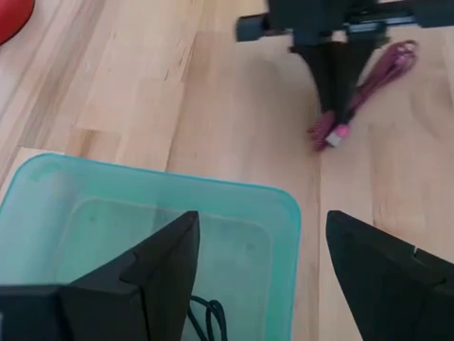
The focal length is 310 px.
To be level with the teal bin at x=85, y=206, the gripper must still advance 13.4 cm.
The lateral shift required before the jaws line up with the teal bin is 13.9 cm to the left.
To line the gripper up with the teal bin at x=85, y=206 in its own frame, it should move 13.9 cm to the left and 5.8 cm down.
